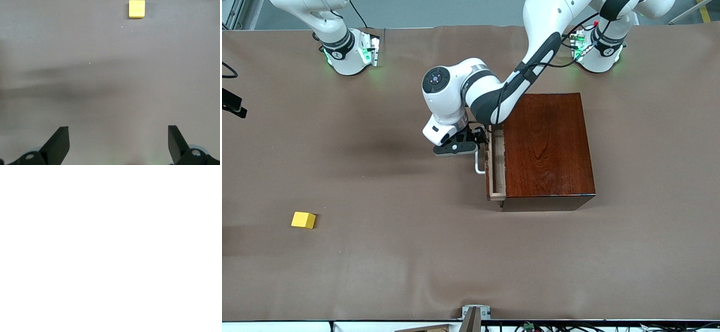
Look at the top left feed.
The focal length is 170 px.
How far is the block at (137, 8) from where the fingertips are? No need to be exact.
44 cm
